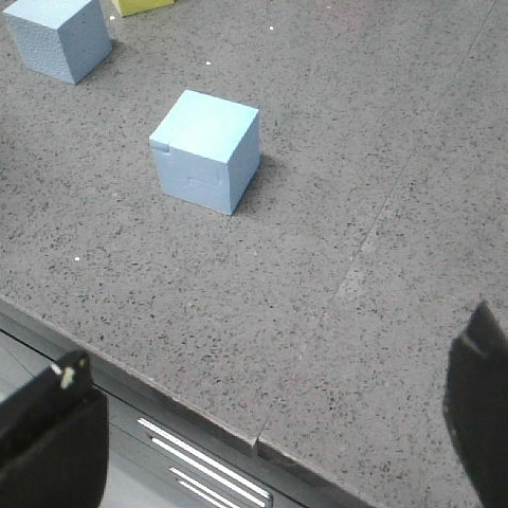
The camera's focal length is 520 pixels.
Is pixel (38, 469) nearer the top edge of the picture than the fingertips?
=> No.
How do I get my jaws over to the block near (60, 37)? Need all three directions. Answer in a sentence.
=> Move 17.8 cm left, 7.7 cm up and 38.5 cm forward.
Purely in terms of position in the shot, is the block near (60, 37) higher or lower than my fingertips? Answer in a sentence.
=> The block near (60, 37) is higher in the shot.
